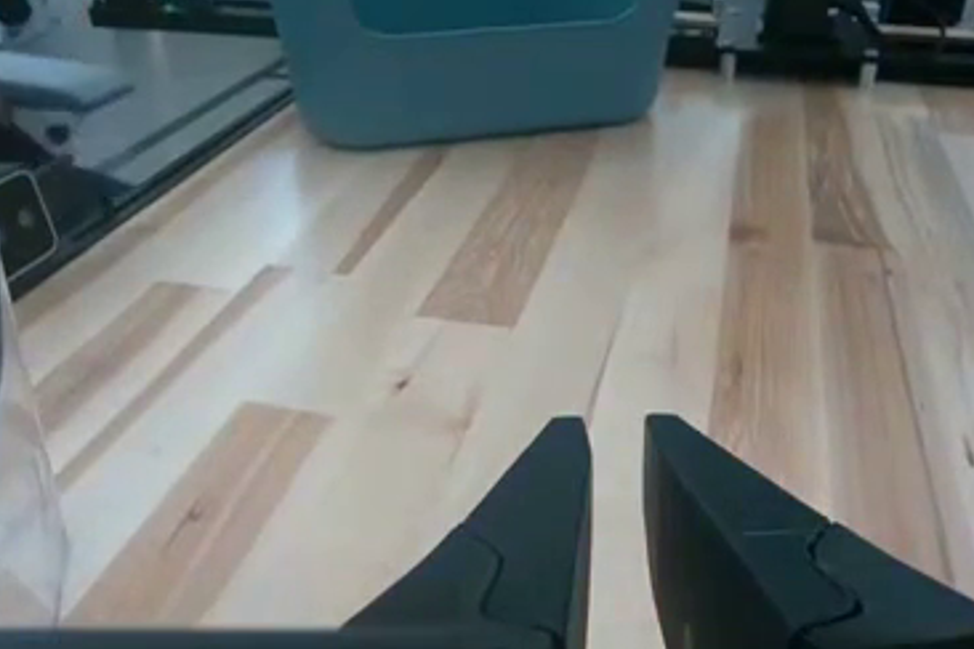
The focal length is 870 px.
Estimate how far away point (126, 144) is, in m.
0.561
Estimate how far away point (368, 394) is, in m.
0.344
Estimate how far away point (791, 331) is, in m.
0.383
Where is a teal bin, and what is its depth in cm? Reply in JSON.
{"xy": [504, 35], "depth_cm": 52.3}
